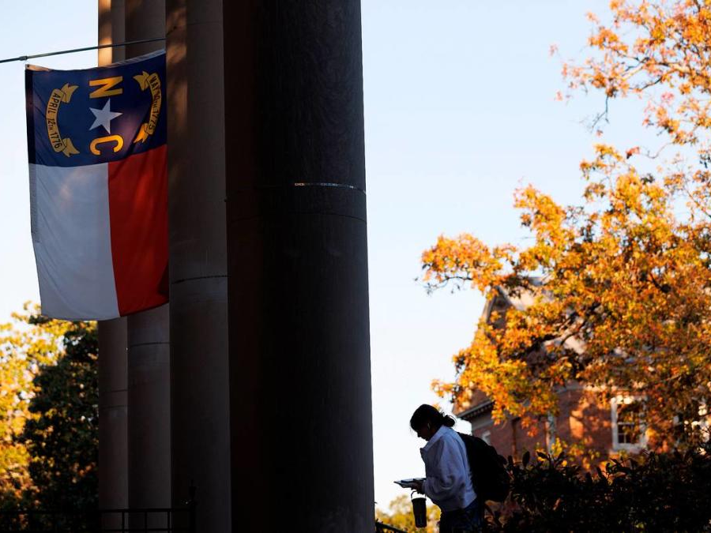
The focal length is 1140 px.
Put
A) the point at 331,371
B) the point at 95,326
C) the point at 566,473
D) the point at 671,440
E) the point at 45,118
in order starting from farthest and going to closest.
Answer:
the point at 95,326 > the point at 671,440 > the point at 45,118 > the point at 566,473 > the point at 331,371

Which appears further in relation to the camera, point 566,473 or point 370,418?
point 566,473

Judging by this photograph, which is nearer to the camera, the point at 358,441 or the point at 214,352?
the point at 358,441

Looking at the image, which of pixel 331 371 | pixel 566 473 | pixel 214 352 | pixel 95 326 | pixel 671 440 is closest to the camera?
pixel 331 371

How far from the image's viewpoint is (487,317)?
178 ft

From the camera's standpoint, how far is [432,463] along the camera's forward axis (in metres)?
8.16

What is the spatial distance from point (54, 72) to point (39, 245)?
6.25 feet

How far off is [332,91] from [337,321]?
48.2 inches

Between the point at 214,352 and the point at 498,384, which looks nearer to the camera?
the point at 214,352

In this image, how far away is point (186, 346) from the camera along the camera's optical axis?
31.4ft

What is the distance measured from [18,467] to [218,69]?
40.3 m

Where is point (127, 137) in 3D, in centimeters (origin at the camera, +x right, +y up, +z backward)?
(-233, 132, -1161)

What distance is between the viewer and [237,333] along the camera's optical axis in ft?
19.1

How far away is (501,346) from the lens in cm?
2809

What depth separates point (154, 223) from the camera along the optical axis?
37.4ft

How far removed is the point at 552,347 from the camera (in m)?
27.8

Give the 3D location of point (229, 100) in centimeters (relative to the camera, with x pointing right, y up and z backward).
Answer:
(-68, 89, -610)

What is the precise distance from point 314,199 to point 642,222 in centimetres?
2023

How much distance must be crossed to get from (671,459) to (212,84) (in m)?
4.98

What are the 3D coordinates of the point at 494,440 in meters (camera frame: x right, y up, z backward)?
(6.28, -7.88, -51.62)

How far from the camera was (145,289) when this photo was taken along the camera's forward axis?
37.0 feet

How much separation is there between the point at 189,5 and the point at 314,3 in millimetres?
4622

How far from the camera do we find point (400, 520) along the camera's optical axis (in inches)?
2294
